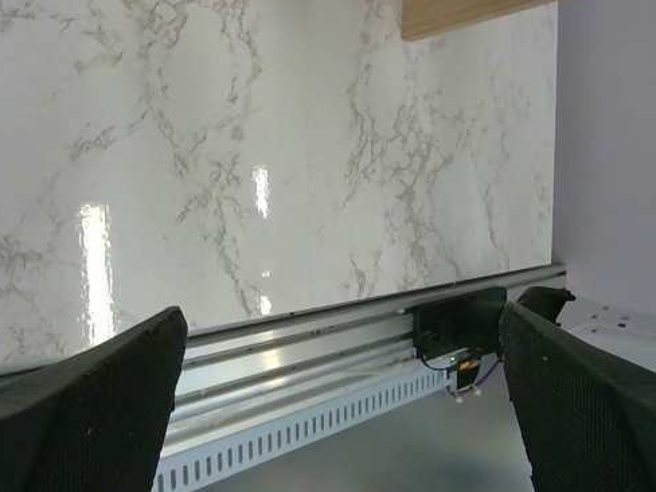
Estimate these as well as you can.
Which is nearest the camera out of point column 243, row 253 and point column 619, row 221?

Point column 243, row 253

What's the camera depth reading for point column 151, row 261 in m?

0.423 m

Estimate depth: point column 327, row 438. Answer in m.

0.554 m

